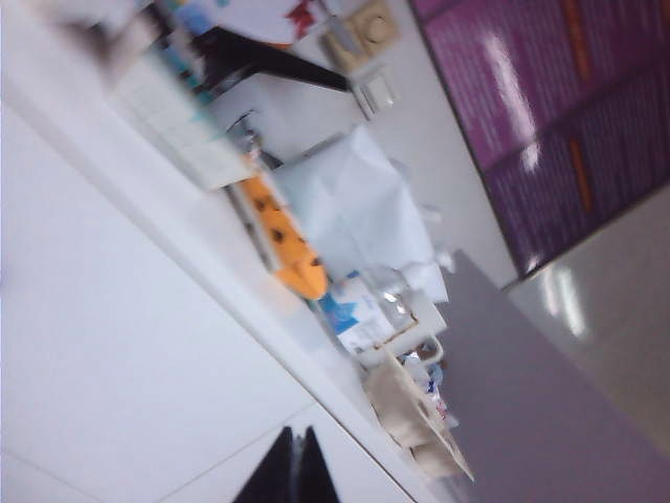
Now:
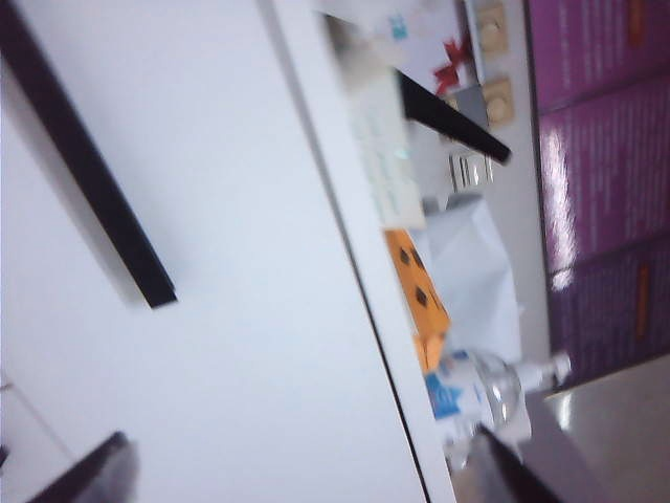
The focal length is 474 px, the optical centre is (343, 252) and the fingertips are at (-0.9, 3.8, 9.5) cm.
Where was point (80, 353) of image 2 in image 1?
out of view
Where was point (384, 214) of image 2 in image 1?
[206, 176]
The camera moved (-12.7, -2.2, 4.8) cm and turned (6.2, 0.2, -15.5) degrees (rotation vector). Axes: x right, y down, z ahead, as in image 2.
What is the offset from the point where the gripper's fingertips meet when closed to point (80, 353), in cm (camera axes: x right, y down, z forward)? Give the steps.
Same point in image 1: out of view, so can't triangulate
Estimated depth ≈ 24.9 cm
Right of the camera = (x − centre x) × depth ÷ focal length = (80 − 343) × 24.9 ÷ 474 = -13.8 cm
Down from the camera = (y − centre y) × depth ÷ focal length = (353 − 252) × 24.9 ÷ 474 = 5.3 cm
From the fingertips = (right, down, depth) − fingertips = (-13.8, 5.3, 24.9) − (-0.9, 3.8, 9.5) = (-12.9, 1.5, 15.4) cm
Would the fingertips close on that exact spot? no
